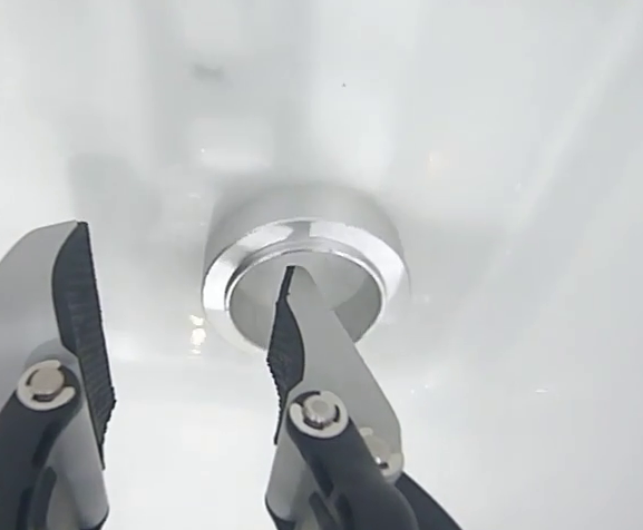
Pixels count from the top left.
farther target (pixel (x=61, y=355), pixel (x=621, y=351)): pixel (x=621, y=351)
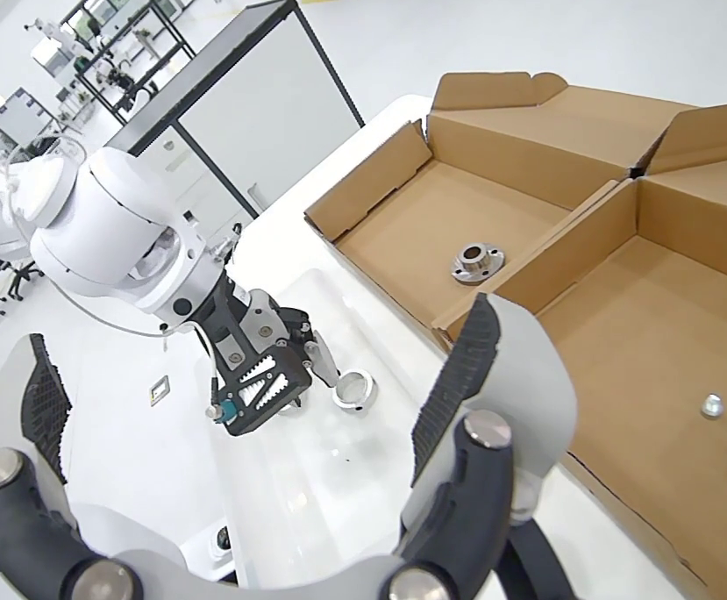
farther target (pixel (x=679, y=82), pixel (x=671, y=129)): pixel (x=679, y=82)
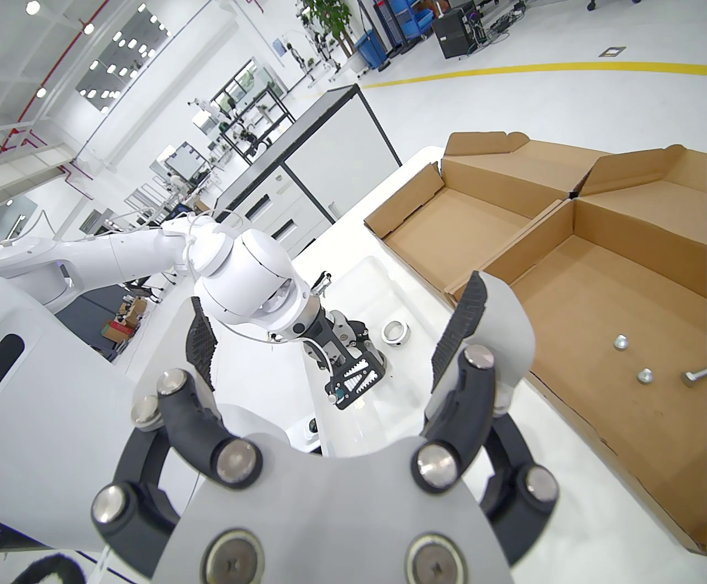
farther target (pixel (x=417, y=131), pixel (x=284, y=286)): pixel (x=417, y=131)
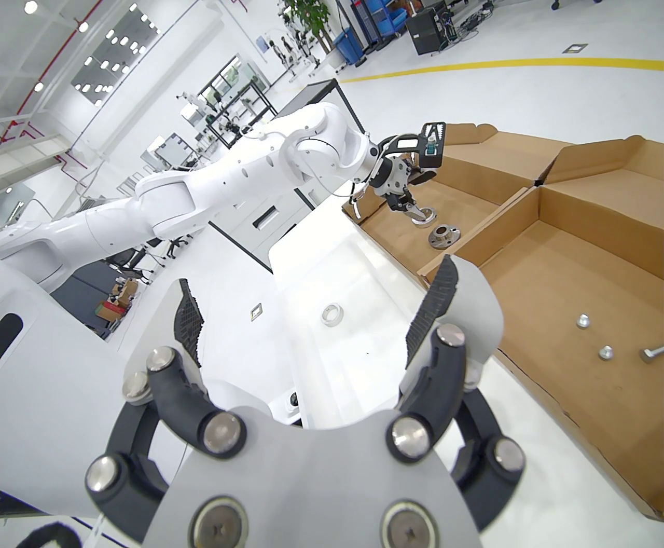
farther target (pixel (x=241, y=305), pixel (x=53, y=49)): pixel (x=53, y=49)
